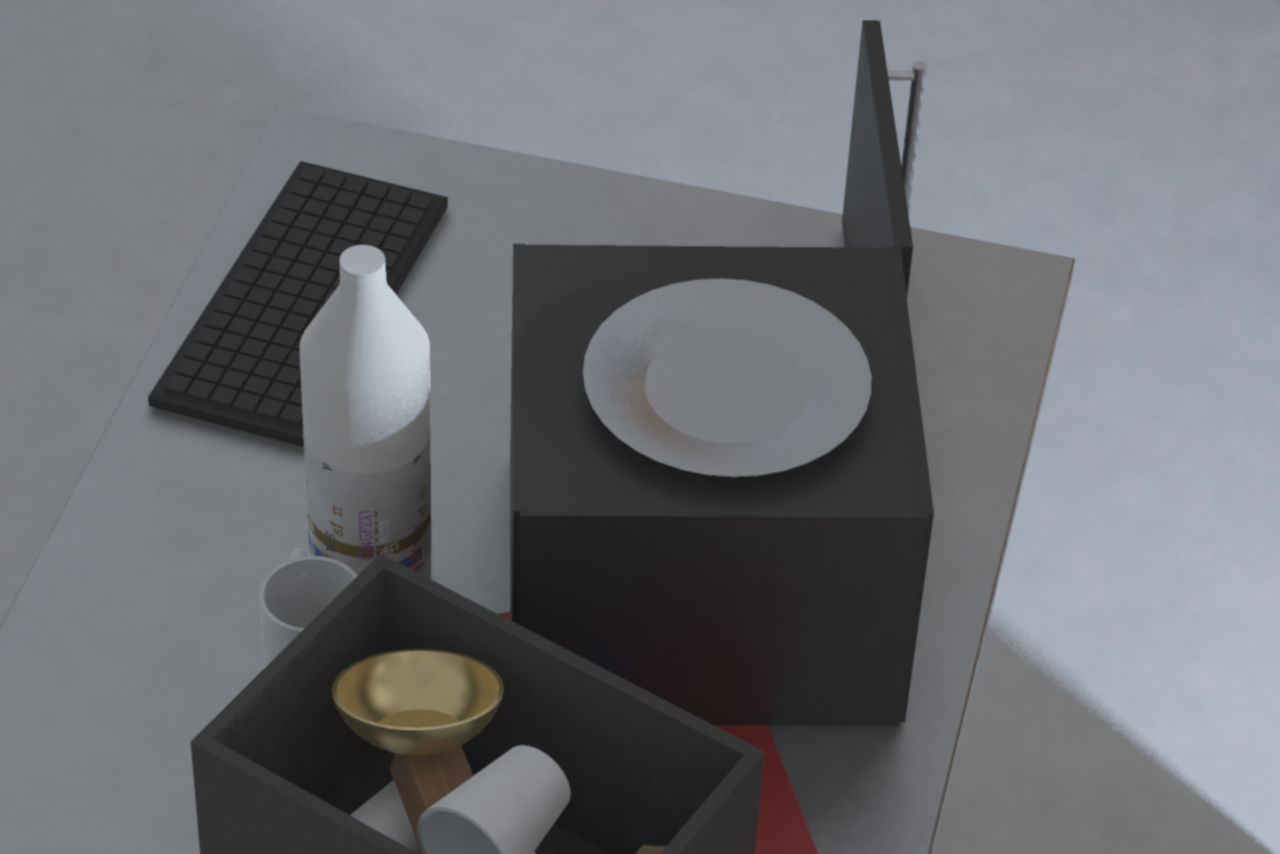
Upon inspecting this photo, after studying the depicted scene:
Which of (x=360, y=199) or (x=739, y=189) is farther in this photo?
(x=739, y=189)

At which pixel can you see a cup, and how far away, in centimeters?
(498, 808), 208.0 centimeters

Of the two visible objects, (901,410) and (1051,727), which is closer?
(901,410)

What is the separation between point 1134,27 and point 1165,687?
110.0cm

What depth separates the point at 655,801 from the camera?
2.208 metres

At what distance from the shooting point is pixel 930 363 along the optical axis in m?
2.644

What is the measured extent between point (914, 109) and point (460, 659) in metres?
0.668

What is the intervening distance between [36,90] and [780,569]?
201.3cm

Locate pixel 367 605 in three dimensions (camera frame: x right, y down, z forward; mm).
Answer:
(-180, 118, 2231)

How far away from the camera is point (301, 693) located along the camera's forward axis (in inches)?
86.63

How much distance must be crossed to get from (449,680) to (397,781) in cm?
7.7

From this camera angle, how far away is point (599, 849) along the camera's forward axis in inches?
89.64

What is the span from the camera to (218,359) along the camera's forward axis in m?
2.593

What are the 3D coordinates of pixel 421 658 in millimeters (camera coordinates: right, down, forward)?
(-144, 152, 2220)

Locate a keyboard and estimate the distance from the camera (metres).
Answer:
(285, 293), 2.653 metres

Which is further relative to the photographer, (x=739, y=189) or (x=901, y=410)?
(x=739, y=189)

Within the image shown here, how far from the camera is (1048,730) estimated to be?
3.359 meters

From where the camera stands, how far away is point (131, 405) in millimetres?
2577

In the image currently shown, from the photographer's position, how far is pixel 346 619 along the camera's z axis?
2.212 m
